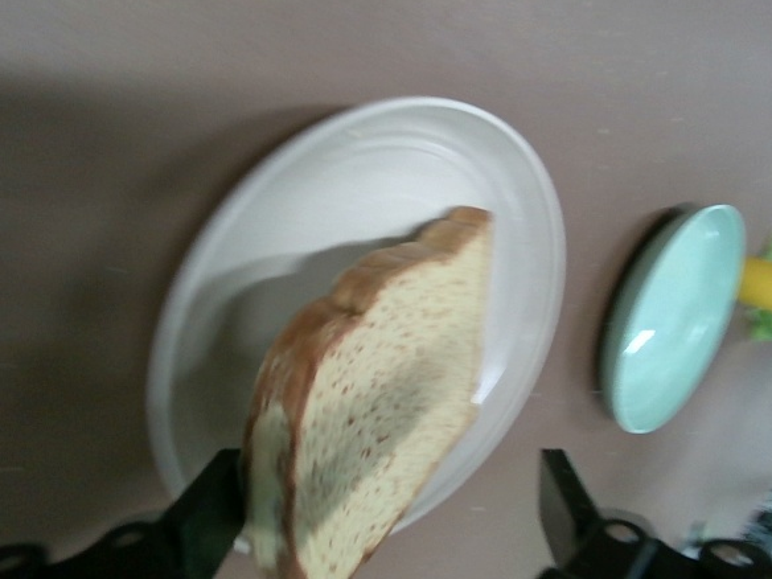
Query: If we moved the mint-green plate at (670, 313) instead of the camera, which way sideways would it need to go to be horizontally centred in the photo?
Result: Left
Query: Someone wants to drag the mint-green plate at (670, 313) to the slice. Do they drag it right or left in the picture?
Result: Left
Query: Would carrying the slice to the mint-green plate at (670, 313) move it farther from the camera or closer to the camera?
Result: Farther
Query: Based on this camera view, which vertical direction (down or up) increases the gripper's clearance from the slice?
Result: Down
